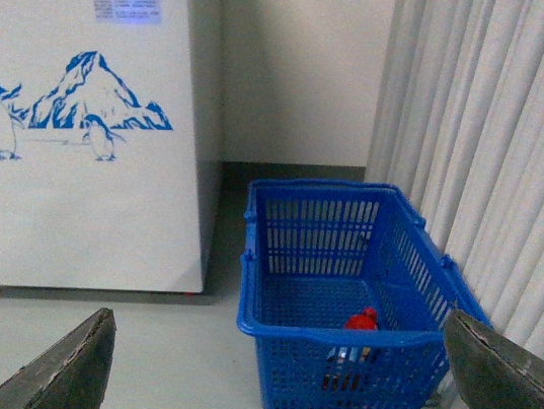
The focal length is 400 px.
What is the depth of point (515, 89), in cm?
48.6
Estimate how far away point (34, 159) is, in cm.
71.4
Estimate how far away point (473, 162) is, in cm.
58.3
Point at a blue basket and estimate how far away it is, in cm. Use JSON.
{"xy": [304, 387], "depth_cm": 63.9}
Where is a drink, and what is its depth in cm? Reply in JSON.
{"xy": [362, 319], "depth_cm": 79.9}
